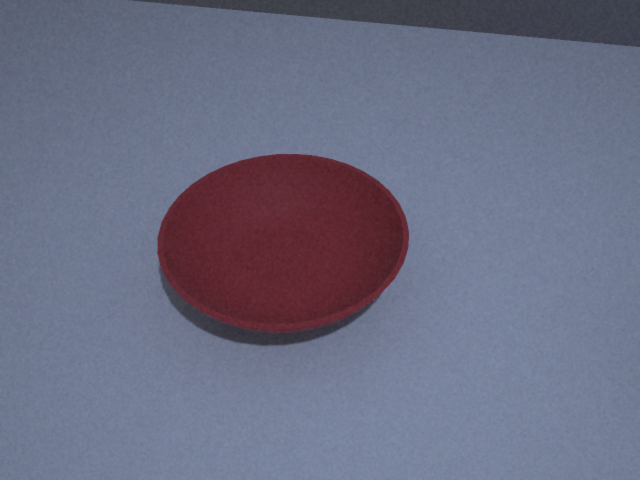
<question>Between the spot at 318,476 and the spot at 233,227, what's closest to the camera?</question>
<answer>spot at 318,476</answer>
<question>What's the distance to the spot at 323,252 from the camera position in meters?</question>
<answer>0.301</answer>
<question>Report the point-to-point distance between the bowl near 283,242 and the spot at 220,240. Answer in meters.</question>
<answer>0.036</answer>
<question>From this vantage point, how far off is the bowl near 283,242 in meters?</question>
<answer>0.307</answer>
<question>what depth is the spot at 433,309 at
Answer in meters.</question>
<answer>0.278</answer>
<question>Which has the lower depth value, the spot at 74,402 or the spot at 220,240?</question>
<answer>spot at 74,402</answer>
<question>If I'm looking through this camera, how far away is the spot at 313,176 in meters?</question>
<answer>0.320</answer>
